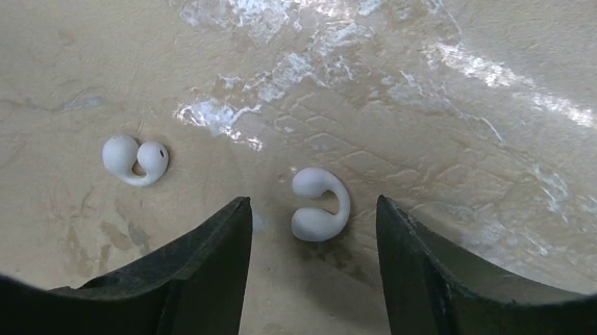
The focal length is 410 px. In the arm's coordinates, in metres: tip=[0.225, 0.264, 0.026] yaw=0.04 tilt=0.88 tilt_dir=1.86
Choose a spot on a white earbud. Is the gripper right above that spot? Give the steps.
White earbud: at (314, 224)
Where the gripper would land: (323, 200)
Error right in the image: about -0.003 m
Error up in the image: about -0.010 m
Image right, in the arm's axes = (cos(yaw), sin(yaw)) = (cos(0.04), sin(0.04)) = (0.999, 0.040)
Image up, in the arm's axes = (-sin(yaw), cos(yaw)) = (-0.040, 0.999)
Move = error right * image right + error up * image up = -0.003 * (0.999, 0.040) + (-0.010) * (-0.040, 0.999) = (-0.003, -0.010) m
Goal = tip + move = (0.225, 0.264) + (-0.003, -0.010) = (0.222, 0.254) m
Length of the move = sqrt((-0.003)^2 + (-0.010)^2) = 0.010 m
Lined up (within 0.02 m)? 0.010 < 0.02, so yes
